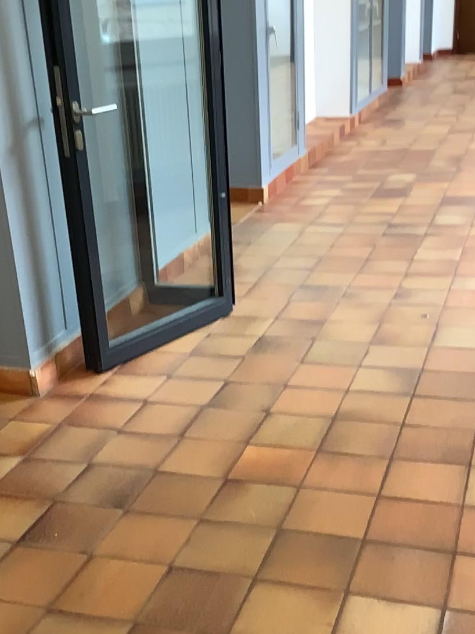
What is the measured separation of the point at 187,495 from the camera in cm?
293

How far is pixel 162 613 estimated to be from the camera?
7.67ft

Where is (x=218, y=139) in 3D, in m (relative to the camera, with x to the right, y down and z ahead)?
(-0.09, -0.83, 4.45)

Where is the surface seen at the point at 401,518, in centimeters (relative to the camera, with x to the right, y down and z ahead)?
(49, 60, 274)

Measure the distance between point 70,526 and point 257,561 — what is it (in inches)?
24.0

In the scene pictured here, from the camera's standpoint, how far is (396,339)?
4118mm

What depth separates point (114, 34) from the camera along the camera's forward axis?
4193mm

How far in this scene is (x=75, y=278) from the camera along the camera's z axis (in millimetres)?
3736

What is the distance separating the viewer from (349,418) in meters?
3.41

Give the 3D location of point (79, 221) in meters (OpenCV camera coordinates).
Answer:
(-0.62, -0.37, 3.68)

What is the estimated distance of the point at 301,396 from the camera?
3618 millimetres

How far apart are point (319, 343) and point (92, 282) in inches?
40.8

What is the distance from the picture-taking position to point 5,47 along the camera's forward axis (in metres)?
3.47

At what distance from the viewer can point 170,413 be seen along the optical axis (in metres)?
3.51
